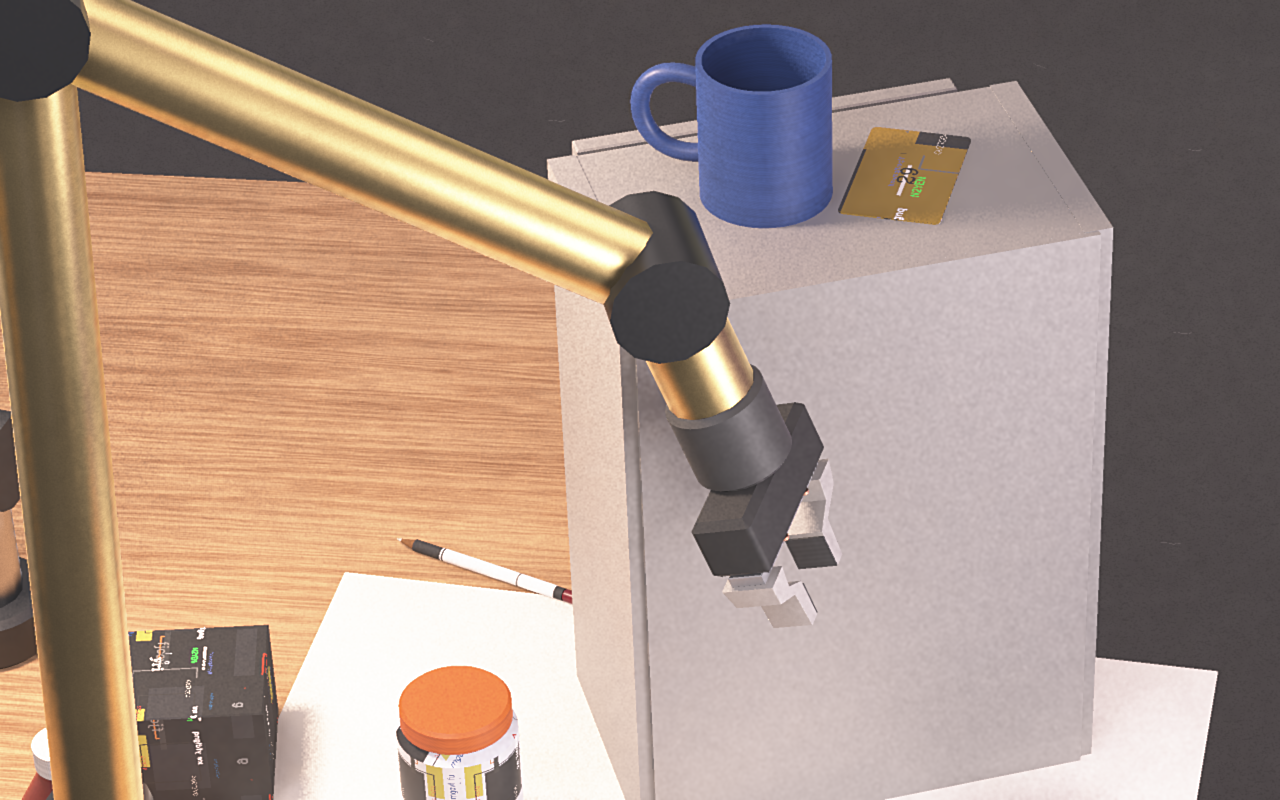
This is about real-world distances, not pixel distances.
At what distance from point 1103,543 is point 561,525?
1234 millimetres

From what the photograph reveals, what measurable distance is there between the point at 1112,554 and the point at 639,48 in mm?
1006

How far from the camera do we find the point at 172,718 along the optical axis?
219.0 centimetres

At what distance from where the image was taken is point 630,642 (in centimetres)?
211.3

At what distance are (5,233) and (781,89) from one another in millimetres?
485

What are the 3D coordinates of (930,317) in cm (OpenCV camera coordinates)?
(14.8, -4.2, 202.9)

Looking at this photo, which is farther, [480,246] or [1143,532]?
[1143,532]

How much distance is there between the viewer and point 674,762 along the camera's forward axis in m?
2.16

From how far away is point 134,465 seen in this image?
8.178ft

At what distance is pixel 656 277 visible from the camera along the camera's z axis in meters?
1.83

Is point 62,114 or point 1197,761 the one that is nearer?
point 62,114

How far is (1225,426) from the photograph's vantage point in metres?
3.71

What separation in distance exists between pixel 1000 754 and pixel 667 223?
49.0 cm

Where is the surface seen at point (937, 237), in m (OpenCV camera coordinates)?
(0.152, -0.083, 2.030)

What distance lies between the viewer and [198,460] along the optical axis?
2495mm

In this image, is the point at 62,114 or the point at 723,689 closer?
the point at 62,114

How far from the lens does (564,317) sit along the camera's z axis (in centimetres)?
213.6
